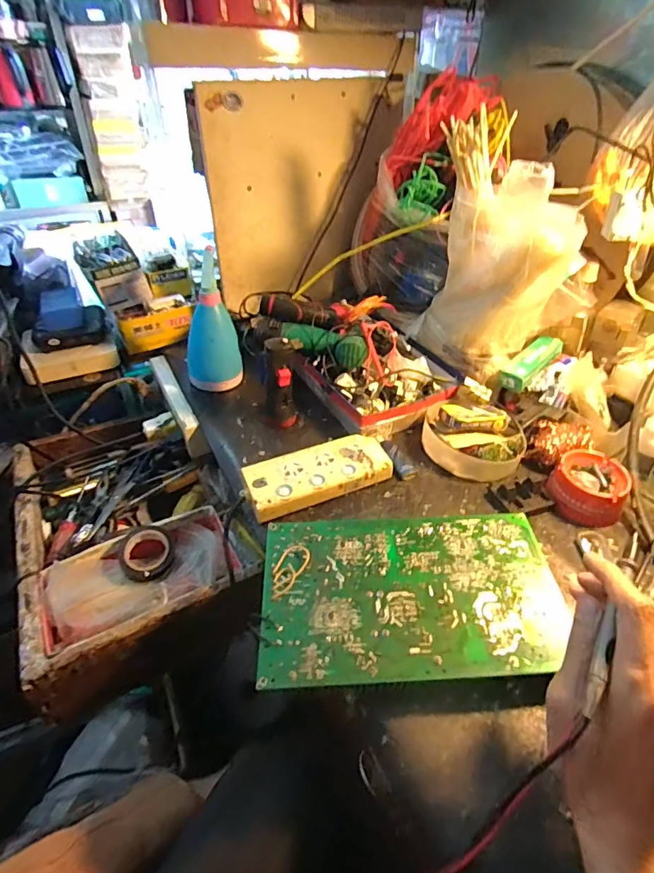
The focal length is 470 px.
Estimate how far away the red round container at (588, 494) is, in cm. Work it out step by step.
Endpoints: (545, 488), (632, 488)
Real size ≈ 10.6 cm
Size in pixels = 632 − 545 = 87 px
Depth = focal length × real size ÷ size in pixels = 470 × 10.6 ÷ 87 = 57.3 cm
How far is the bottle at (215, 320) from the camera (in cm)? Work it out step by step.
Endpoints: (204, 249), (232, 390)
Real size ≈ 21.7 cm
Size in pixels = √((232 − 204)² + (390 − 249)²) = 144 px
Depth = focal length × real size ÷ size in pixels = 470 × 21.7 ÷ 144 = 70.8 cm
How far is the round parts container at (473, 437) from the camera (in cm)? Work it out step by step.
Endpoints: (421, 442), (526, 442)
Real size ≈ 14.3 cm
Size in pixels = 526 − 421 = 105 px
Depth = focal length × real size ÷ size in pixels = 470 × 14.3 ÷ 105 = 64.0 cm
